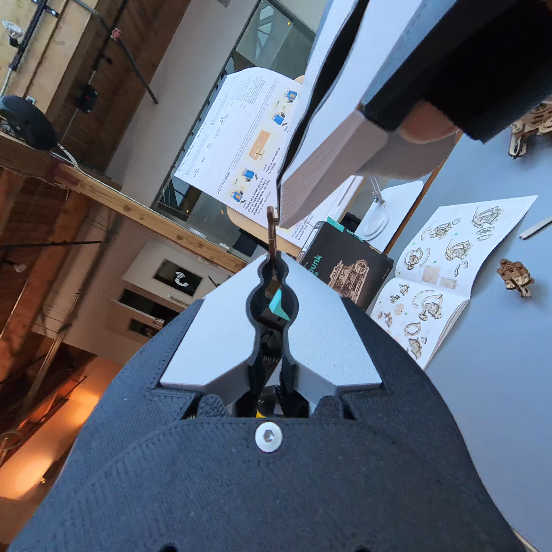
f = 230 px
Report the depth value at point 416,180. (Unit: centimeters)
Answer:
Around 52 cm.
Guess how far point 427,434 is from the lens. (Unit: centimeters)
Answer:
Around 5 cm.
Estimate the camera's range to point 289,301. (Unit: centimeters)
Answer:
Around 10 cm.
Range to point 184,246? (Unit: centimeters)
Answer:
Around 269 cm.
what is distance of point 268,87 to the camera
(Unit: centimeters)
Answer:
Around 48 cm.
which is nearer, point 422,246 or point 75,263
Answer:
Point 422,246.
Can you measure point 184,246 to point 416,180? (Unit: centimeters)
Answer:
Around 257 cm.
